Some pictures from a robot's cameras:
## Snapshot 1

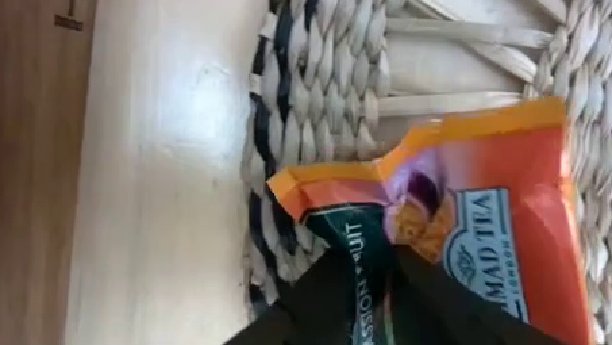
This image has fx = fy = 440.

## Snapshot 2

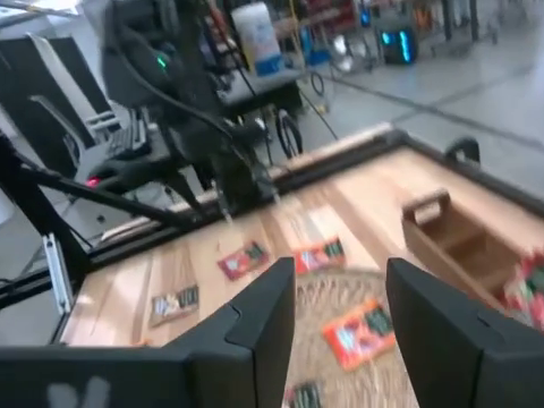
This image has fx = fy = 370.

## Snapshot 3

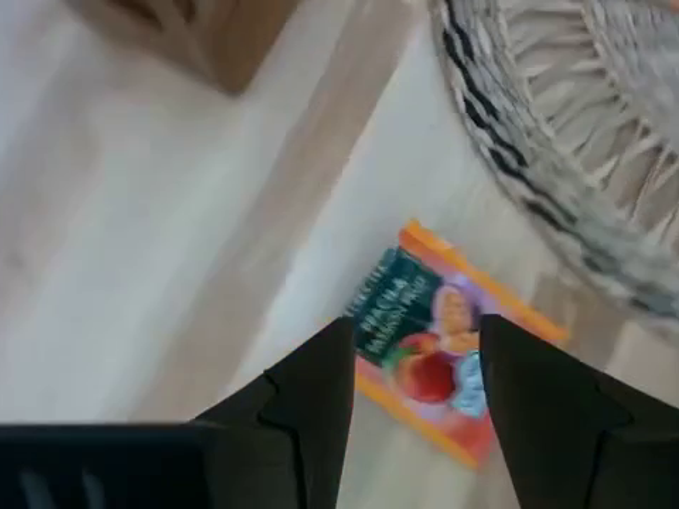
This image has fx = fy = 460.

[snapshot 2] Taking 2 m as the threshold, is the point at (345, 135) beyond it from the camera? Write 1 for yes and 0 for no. 1
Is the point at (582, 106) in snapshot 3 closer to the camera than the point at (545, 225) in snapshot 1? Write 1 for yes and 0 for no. 0
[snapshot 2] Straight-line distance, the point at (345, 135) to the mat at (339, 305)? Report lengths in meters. 2.873 m.
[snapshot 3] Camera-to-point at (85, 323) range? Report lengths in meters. 0.185 m.
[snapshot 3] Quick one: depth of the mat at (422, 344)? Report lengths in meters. 0.174 m.
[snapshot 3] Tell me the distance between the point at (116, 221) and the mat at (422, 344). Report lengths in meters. 0.131 m.
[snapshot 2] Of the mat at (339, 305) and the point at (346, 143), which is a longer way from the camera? The point at (346, 143).
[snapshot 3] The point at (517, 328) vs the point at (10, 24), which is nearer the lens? The point at (517, 328).
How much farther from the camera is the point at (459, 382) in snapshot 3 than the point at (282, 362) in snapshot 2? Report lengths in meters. 0.087 m.
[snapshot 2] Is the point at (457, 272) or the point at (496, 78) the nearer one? The point at (457, 272).
